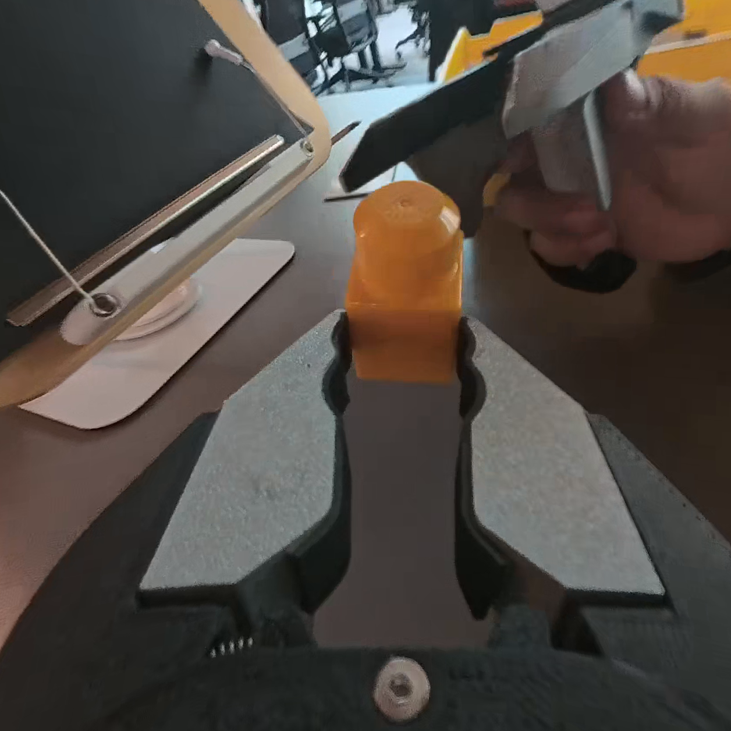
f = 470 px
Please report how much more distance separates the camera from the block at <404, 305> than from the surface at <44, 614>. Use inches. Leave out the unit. 2.2
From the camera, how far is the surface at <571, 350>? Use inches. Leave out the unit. 10.2
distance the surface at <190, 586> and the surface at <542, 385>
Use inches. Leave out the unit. 2.9
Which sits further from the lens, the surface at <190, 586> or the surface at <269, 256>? surface at <269, 256>
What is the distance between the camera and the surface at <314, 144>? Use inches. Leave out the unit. 14.7
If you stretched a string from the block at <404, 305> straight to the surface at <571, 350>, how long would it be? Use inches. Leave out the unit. 6.9
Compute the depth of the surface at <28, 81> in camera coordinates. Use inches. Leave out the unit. 10.1
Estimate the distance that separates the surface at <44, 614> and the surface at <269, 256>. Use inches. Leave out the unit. 15.4
